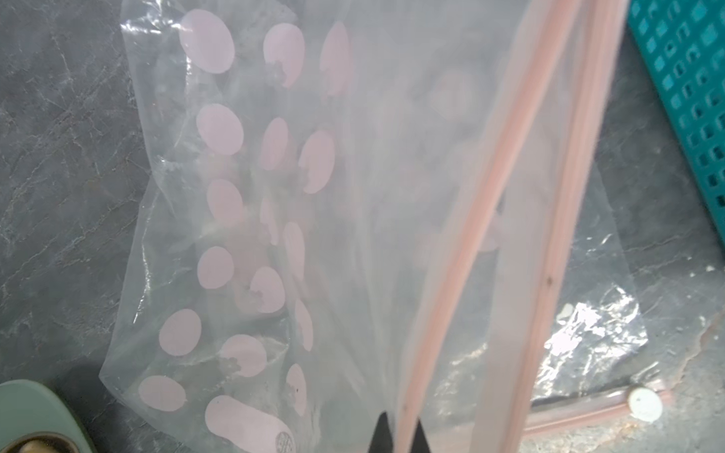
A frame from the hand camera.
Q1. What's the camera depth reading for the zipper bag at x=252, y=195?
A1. Approx. 0.24 metres.

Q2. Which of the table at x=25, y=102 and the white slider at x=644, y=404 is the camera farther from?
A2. The table.

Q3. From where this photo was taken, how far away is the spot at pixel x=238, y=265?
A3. Approx. 0.23 metres.

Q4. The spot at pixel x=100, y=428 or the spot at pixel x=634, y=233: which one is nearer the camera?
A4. The spot at pixel x=634, y=233.

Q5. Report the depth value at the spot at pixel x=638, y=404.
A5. Approx. 0.16 metres.

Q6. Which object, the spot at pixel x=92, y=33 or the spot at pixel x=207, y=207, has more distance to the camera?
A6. The spot at pixel x=92, y=33.

